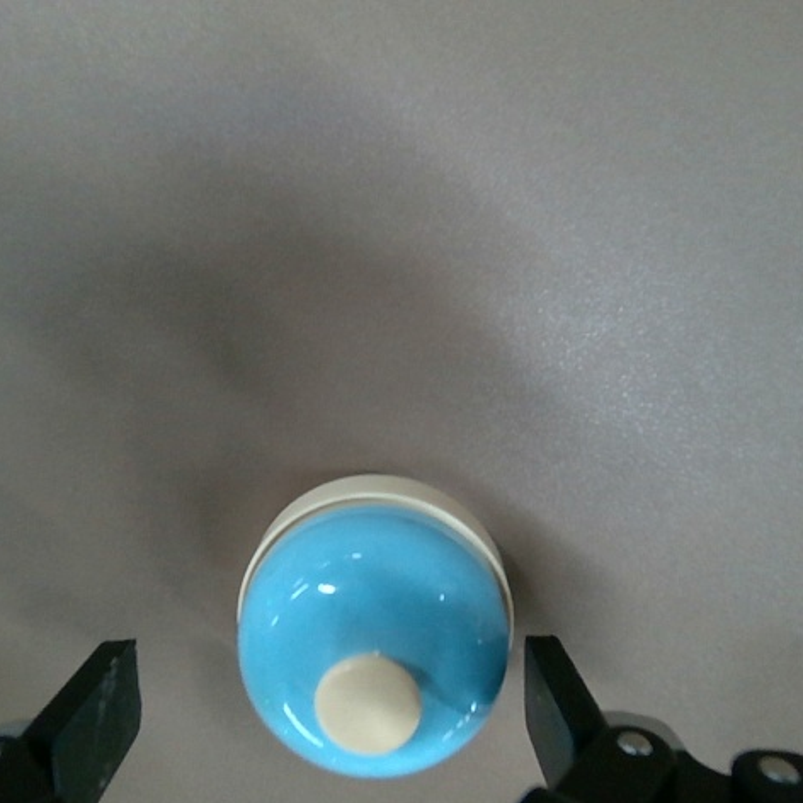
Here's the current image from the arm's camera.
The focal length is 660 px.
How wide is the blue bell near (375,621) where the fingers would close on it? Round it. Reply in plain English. I'd say 0.06m.
